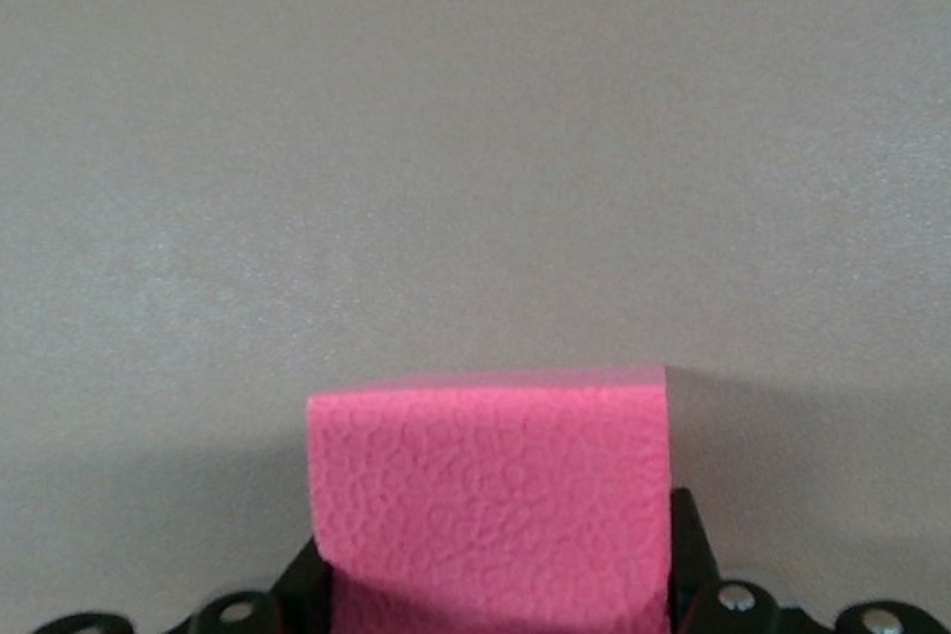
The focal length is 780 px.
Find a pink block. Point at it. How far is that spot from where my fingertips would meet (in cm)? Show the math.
Where the fingertips would meet: pixel (516, 522), depth ~ 16.4 cm
Pink block: pixel (493, 508), depth ~ 12.1 cm
Ahead = object depth - fingertip depth = 12.1 - 16.4 = -4.3 cm
Right of the fingertips ~ -0.1 cm
Down from the fingertips ~ -1.8 cm
Total distance = sqrt(ahead**2 + right**2 + down**2) = sqrt((-4.3)**2 + (-0.1)**2 + (-1.8)**2) = 4.7 cm
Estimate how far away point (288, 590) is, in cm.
11.9
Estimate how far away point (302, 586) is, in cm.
12.1
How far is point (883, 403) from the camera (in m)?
0.170
